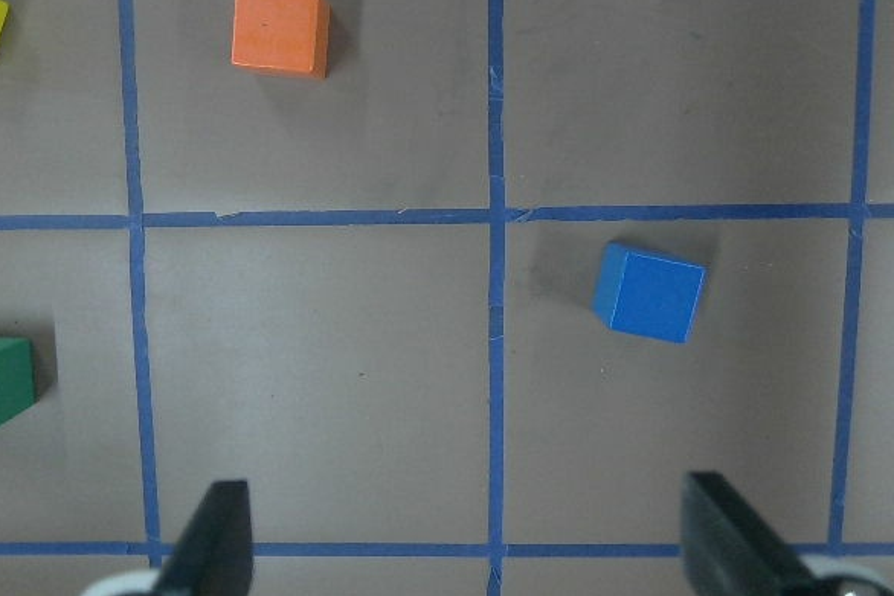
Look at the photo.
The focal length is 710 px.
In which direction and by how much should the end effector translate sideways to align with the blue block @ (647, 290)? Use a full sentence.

The left/right gap between the gripper fingers and the blue block @ (647, 290) measures 13 cm to the right.

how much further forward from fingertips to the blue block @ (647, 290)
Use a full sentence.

The forward distance from the fingertips along the gripper's pointing direction to the blue block @ (647, 290) is 27 cm.

